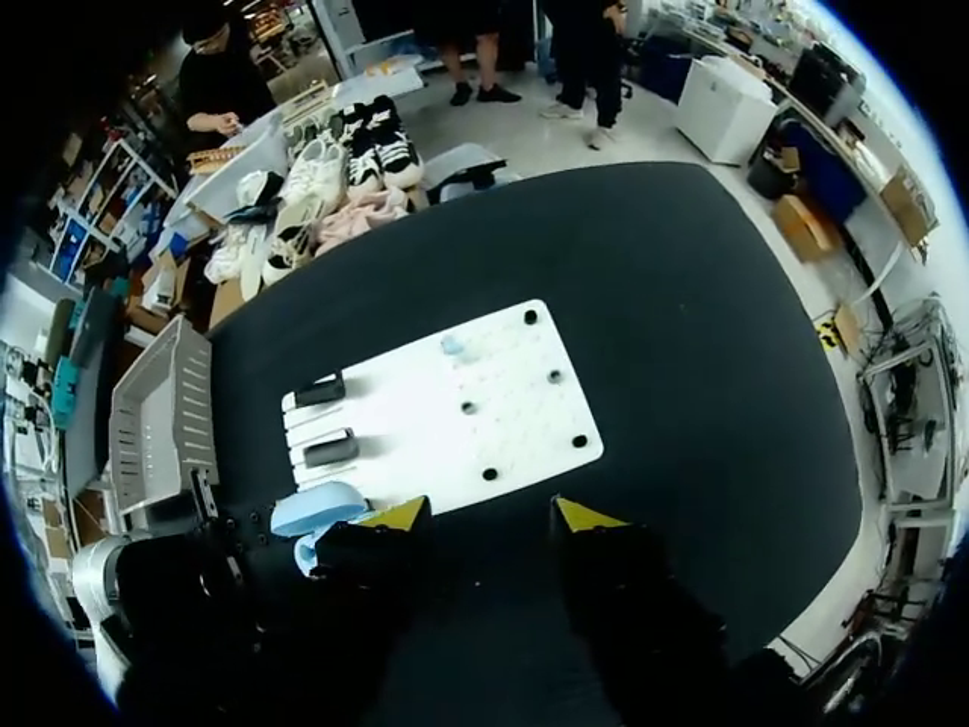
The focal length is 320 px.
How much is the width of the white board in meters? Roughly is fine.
The white board: about 0.16 m.
